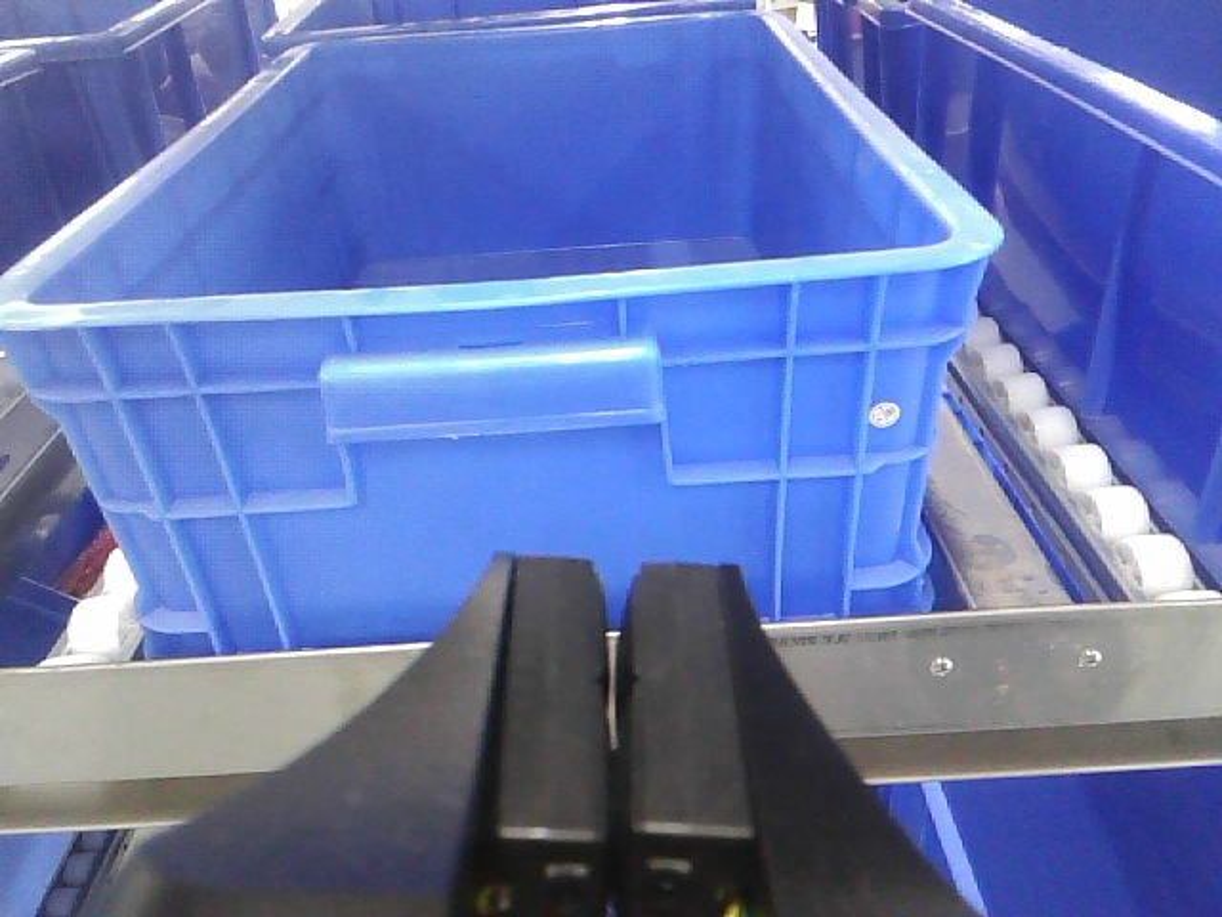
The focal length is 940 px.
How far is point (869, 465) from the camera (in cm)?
32.2
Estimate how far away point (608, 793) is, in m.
0.083
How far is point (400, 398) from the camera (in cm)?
28.7
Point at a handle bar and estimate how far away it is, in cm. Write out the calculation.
Position in the image: (493, 392)
Opposite edges: (325, 402), (661, 382)
Apparent span = sqrt((661 - 325)^2 + (402 - 382)^2) = 337 px
Real span ≈ 10.3 cm
Depth = focal length * real span / apparent span = 940 * 10.3 / 337 = 28.7 cm
